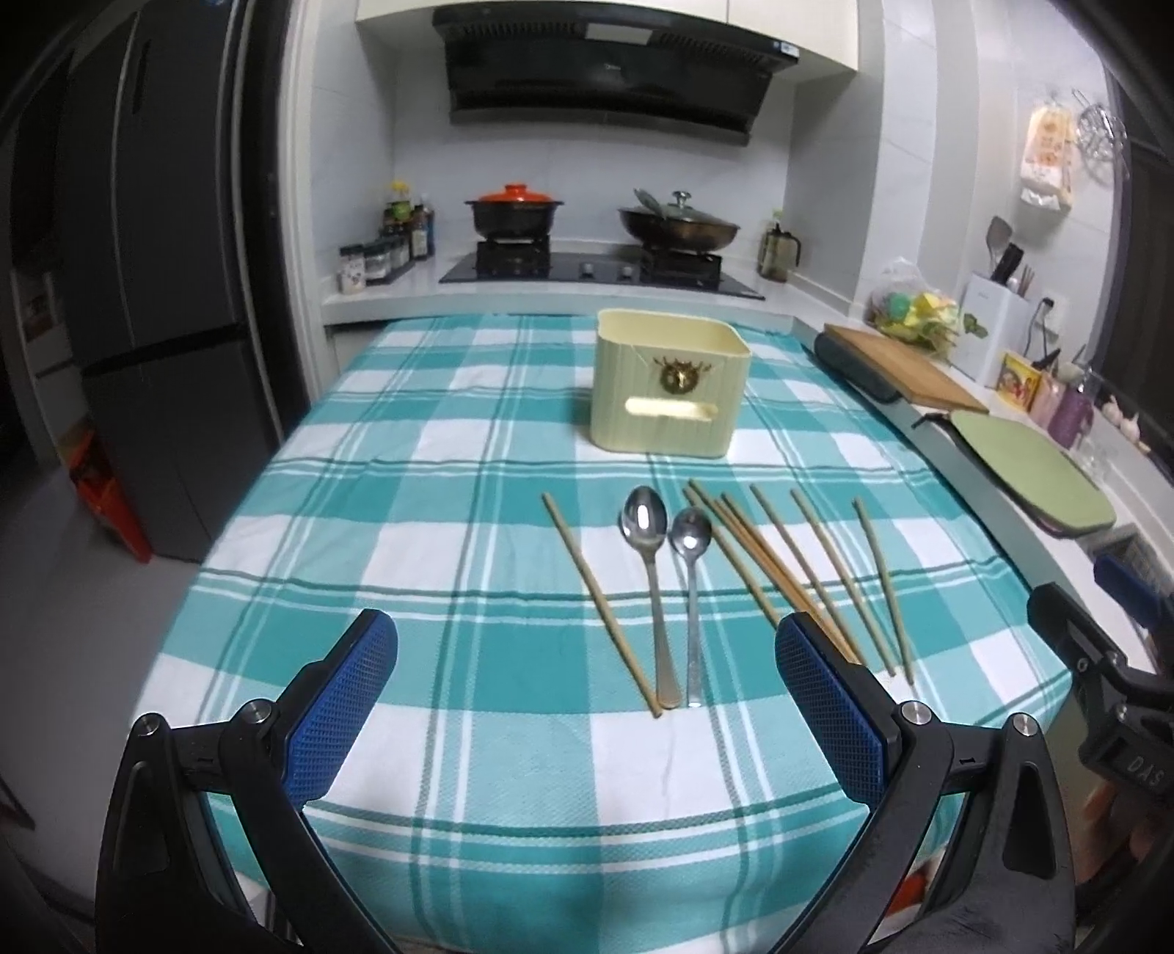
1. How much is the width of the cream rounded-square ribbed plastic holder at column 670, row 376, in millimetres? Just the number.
155
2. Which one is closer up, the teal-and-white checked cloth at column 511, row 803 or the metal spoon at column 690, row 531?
teal-and-white checked cloth
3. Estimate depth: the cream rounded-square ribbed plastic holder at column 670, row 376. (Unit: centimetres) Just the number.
43.1
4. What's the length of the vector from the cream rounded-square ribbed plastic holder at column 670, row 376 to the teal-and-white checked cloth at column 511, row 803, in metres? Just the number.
0.383
